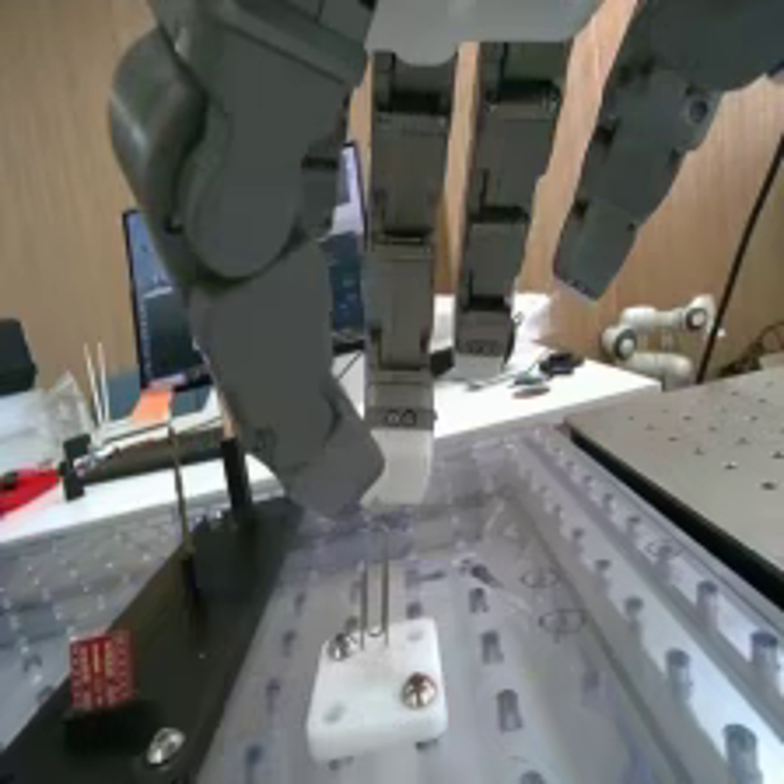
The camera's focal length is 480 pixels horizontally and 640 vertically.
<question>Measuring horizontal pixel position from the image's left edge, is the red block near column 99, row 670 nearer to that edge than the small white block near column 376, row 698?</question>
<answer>yes</answer>
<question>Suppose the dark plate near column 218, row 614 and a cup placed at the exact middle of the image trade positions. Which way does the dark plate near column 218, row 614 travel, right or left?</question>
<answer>right</answer>
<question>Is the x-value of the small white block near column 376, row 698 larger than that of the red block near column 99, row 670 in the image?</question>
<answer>yes</answer>
